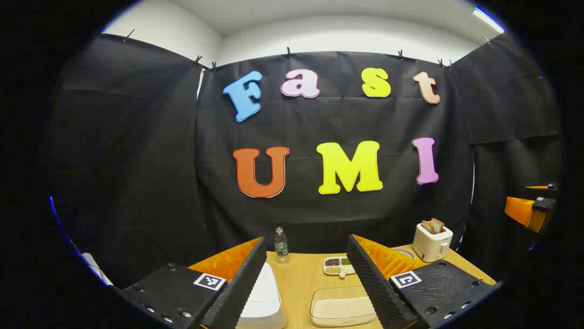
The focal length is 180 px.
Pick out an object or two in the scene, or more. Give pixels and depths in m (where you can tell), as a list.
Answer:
- cream tray (342, 305)
- white rice cooker (264, 302)
- wooden table (300, 280): 0.525 m
- water bottle (281, 245)

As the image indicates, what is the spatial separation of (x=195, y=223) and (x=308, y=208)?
0.652 meters

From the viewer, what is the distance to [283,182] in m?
0.864

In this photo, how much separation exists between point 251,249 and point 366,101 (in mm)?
935

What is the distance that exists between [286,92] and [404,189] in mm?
877

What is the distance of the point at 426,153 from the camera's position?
0.717 metres

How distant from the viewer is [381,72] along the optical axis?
809 mm

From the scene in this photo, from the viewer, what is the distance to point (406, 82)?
781 millimetres

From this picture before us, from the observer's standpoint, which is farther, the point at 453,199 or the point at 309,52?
the point at 309,52

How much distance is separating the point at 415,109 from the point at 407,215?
67.9 cm

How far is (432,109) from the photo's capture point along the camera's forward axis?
2.348 ft

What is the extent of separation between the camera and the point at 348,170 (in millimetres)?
814

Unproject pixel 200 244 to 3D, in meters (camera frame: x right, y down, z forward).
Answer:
(-0.555, 0.533, 0.818)

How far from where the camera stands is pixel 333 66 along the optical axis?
0.867 m

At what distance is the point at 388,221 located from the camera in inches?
29.82

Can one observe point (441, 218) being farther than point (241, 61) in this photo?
No

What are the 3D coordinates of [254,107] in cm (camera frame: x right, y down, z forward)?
(-22.2, -36.8, 92.1)
